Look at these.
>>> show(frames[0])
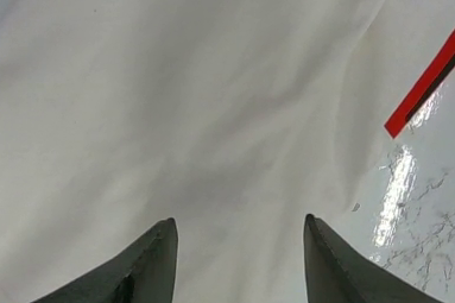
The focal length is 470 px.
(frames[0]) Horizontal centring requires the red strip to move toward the left.
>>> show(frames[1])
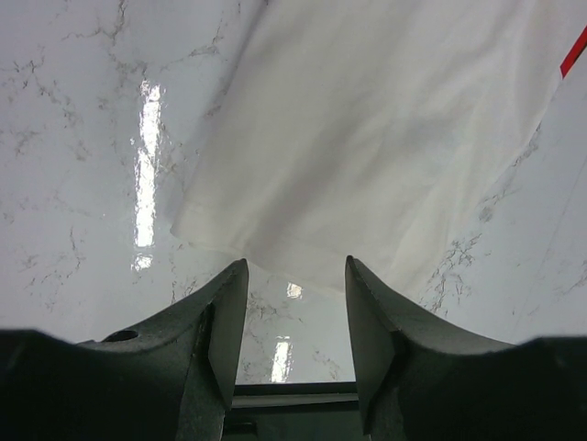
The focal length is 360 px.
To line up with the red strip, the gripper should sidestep right.
